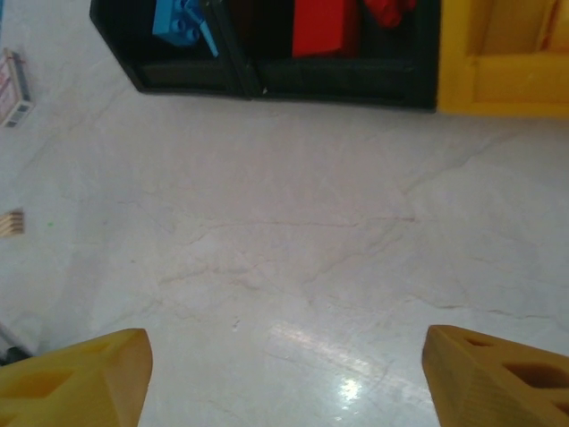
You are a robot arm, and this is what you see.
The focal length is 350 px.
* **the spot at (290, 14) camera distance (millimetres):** 248
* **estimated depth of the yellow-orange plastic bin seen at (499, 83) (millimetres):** 154
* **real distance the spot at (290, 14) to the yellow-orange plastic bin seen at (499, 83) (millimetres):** 155
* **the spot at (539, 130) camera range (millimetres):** 181
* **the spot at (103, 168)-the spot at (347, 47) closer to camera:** spot at (347, 47)
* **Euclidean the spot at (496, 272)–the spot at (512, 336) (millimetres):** 34
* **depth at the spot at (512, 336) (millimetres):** 186
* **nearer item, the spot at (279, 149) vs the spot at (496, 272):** spot at (496, 272)
